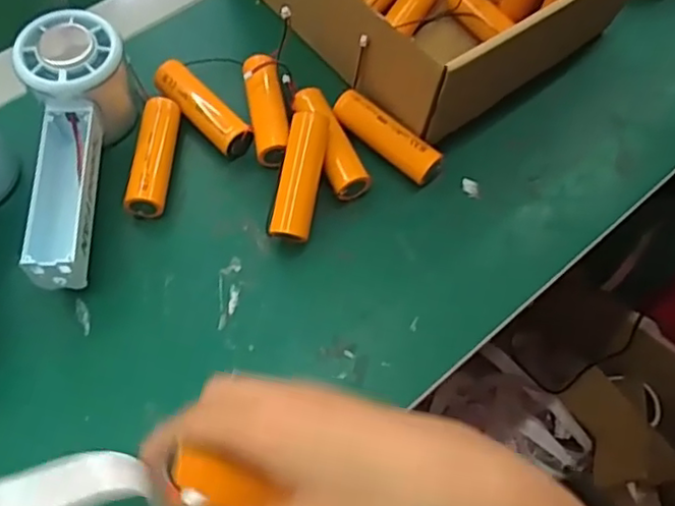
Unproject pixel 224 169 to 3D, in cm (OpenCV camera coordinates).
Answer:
(-6.9, -5.1, 38.7)

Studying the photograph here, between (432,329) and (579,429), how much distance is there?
0.55m

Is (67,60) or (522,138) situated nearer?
(67,60)

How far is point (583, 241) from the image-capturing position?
14.91 inches

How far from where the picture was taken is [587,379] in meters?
0.82

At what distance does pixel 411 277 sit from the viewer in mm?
365

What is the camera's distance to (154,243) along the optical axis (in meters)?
0.36

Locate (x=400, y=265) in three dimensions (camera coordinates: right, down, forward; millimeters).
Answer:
(36, 7, 369)

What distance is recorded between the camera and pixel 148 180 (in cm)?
35.8

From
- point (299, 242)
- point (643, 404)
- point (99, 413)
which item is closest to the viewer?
point (99, 413)

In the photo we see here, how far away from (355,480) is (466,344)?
165mm

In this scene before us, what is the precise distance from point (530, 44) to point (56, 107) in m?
0.27

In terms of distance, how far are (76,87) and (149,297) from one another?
12.0 centimetres

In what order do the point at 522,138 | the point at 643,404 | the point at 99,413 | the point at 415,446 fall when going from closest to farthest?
the point at 415,446
the point at 99,413
the point at 522,138
the point at 643,404

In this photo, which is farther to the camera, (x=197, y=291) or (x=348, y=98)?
(x=348, y=98)

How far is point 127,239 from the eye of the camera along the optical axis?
1.190 ft

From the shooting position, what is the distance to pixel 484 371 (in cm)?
81.1

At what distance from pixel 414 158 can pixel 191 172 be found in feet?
0.44

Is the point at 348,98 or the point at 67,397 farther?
the point at 348,98

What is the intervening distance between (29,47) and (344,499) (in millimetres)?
292

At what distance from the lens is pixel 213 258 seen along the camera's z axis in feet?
1.18

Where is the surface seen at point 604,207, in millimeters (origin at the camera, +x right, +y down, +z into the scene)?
(158, -27, 388)

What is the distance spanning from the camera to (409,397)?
0.33 metres
